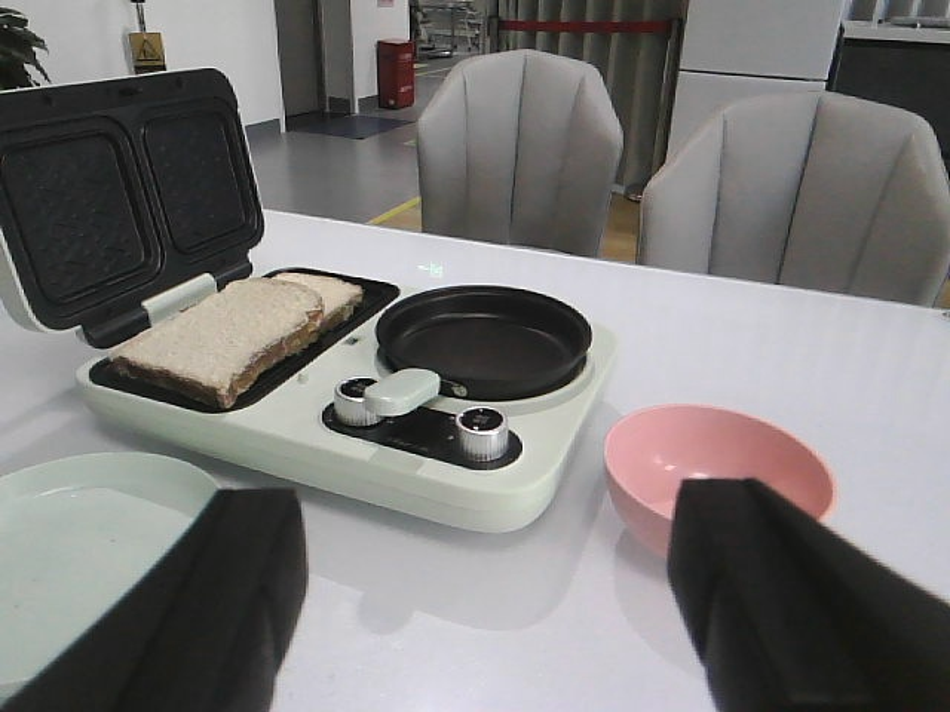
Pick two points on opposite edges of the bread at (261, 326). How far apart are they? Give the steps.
True size ~ 13.4 cm
Edges: (157, 385), (319, 295)
Apparent size = sqrt((319 - 157)**2 + (385 - 295)**2) = 185 px
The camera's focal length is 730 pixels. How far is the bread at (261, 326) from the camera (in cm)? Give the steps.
Depth = focal length * true size / apparent size = 730 * 13.4 / 185 = 52.9 cm
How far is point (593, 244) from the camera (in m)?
1.766
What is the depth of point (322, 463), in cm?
44.8
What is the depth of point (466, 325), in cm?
60.8
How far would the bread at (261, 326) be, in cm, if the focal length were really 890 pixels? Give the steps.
Depth = focal length * true size / apparent size = 890 * 13.4 / 185 = 64.5 cm
